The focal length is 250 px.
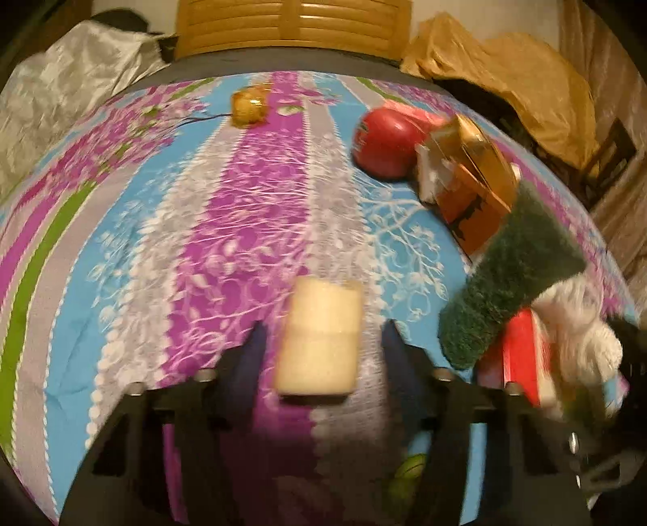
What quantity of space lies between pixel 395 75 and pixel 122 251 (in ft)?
3.687

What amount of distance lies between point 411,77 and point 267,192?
3.743ft

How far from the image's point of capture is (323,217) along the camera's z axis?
17.0 cm

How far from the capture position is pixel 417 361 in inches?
3.34

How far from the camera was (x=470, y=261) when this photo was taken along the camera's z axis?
0.545 feet

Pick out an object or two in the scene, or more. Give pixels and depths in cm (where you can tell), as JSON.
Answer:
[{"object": "cream block", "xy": [319, 336], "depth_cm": 9.4}, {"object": "yellowish crumpled wrapper", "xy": [248, 105], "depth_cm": 26.2}, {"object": "floral bedsheet", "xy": [161, 242], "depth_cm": 13.8}, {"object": "wooden headboard", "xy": [291, 28]}]

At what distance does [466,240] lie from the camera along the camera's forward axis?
16.8 cm

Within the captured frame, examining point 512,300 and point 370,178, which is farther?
point 370,178

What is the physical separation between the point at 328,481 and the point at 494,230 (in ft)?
0.593

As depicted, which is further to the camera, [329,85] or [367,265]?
[329,85]

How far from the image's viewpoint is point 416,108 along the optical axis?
0.326m

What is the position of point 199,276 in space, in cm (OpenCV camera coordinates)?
(-7.1, 0.4, 12.8)

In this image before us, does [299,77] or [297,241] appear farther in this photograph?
[299,77]

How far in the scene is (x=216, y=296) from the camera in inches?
4.83

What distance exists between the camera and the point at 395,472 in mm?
82

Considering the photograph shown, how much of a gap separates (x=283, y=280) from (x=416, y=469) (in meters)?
0.120

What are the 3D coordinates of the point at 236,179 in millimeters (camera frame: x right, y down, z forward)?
(-75, -74, 190)

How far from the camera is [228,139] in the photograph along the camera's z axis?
0.243m
